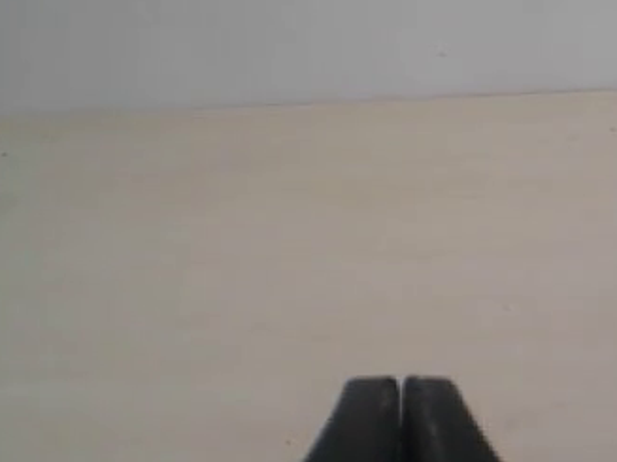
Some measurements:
Operator: Report the depth value at the surface at 285,136. I need it in inches.
Robot: approx. 25.9 in
Operator: Depth order question: does the surface at 402,231 come after the surface at 240,151 going away from the camera? Reply YES or NO.
Robot: NO
Operator: What's the straight distance from the surface at 285,136 over to the surface at 421,134 in inches?
Robot: approx. 3.8 in
